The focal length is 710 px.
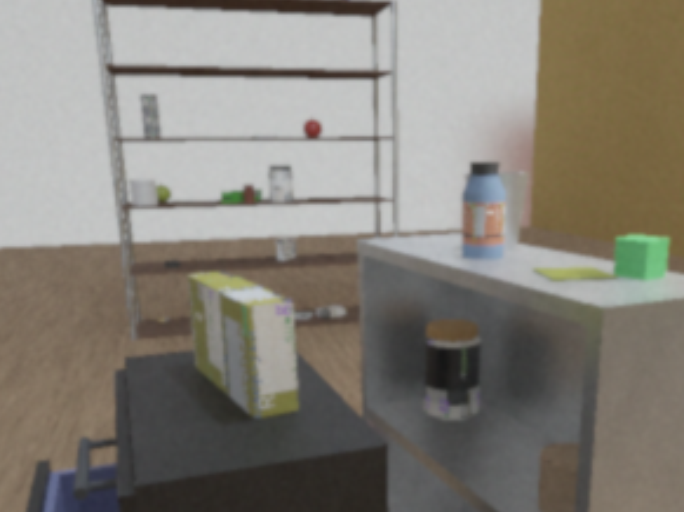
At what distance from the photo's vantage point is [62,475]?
2.438ft

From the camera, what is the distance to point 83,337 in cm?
240.5

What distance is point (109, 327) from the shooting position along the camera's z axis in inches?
99.67

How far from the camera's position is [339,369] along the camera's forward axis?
6.358 feet

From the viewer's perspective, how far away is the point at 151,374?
0.70 meters

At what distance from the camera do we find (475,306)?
95.8 cm
